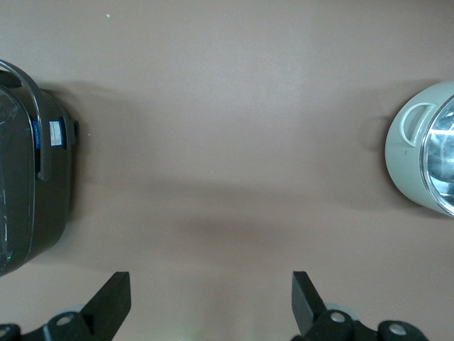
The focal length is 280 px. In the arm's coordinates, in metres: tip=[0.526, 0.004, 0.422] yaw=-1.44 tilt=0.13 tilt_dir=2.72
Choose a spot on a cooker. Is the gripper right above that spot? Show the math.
Cooker: pixel (35, 185)
Going straight down, the gripper lands at: (238, 162)
Gap right in the picture ≈ -0.338 m
Gap up in the picture ≈ -0.012 m
Picture right, in the arm's axes = (cos(yaw), sin(yaw)) = (cos(-1.44), sin(-1.44)) = (0.130, -0.991)
Picture up, in the arm's axes = (-sin(yaw), cos(yaw)) = (0.991, 0.130)
Move = gap right × picture right + gap up × picture up = -0.338 × (0.130, -0.991) + (-0.012) × (0.991, 0.130) = (-0.056, 0.333) m
Goal = tip + move = (0.526, 0.004) + (-0.056, 0.333) = (0.470, 0.337) m
Length of the move = √((-0.056)² + 0.333²) = 0.338 m
Lined up (within 0.02 m)? 0.338 ≥ 0.02, so no
